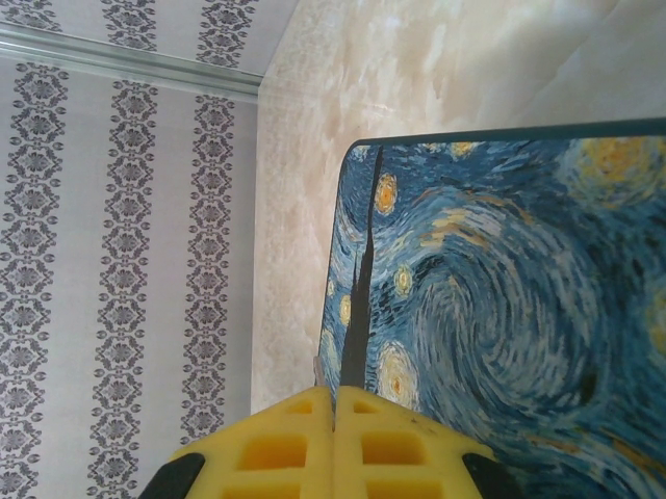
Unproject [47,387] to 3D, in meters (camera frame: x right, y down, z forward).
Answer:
(-0.435, 0.203, 0.615)

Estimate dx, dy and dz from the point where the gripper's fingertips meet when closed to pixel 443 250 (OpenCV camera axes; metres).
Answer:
(0.027, -0.036, 0.007)

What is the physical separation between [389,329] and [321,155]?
0.31 m

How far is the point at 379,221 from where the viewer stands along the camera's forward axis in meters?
0.13

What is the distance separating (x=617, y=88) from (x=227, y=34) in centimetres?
63.6

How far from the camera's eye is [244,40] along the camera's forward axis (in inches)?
25.52

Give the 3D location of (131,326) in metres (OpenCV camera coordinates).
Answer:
(-0.330, 0.120, 0.666)

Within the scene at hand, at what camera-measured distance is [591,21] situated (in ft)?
0.47

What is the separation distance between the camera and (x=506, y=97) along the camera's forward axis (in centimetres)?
18.1

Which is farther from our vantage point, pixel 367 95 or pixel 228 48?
pixel 228 48

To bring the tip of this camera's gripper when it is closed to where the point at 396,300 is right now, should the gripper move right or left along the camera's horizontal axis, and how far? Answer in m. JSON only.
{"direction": "right", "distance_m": 0.018}

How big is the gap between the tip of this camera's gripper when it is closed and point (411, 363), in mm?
29

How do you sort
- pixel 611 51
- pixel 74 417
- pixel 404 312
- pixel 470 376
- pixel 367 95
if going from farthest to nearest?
pixel 74 417
pixel 367 95
pixel 611 51
pixel 404 312
pixel 470 376

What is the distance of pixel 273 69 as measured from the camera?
0.62 m

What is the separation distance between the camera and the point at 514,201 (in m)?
0.08

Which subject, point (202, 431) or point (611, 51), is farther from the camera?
point (202, 431)

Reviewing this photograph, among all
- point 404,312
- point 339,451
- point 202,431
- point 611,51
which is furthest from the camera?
point 202,431

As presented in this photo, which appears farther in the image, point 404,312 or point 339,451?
point 404,312

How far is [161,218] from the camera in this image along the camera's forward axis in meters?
0.70

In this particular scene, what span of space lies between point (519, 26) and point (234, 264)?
63.0 centimetres

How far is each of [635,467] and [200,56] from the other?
2.571ft

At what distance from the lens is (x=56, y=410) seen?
0.62 metres

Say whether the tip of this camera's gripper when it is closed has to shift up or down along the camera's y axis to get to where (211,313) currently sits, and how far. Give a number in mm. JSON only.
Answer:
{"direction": "down", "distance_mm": 69}

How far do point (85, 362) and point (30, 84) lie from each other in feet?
1.47

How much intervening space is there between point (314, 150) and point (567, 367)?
377 mm

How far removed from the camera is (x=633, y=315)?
0.204 feet

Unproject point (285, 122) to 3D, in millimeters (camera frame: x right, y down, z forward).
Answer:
(-62, -172, 534)
